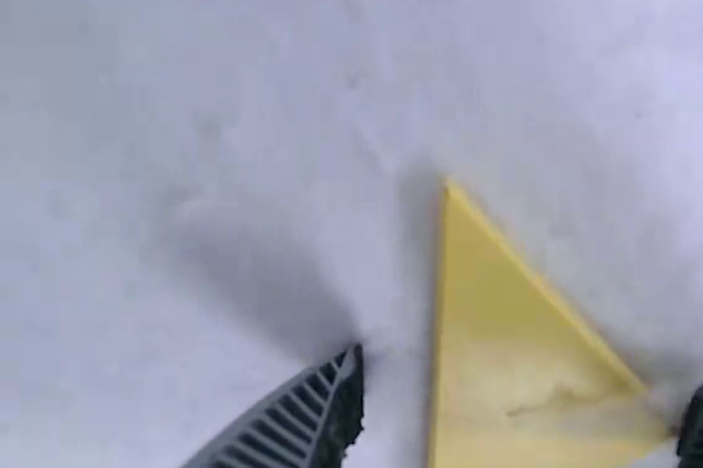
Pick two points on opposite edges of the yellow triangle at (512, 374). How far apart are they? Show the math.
Physical size ≈ 4.2 cm
Opposite edges: (434, 370), (640, 381)
Size in the image = √((640 − 434)² + (381 − 370)²) = 206 px
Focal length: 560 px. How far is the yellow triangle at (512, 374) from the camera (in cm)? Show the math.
Depth = focal length × physical size ÷ size in the image = 560 × 4.2 ÷ 206 = 11.4 cm
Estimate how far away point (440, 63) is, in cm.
8.9
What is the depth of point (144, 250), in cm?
11.0
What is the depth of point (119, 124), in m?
0.098
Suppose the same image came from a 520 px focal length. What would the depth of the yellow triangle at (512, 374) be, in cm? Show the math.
Depth = focal length × physical size ÷ size in the image = 520 × 4.2 ÷ 206 = 10.6 cm
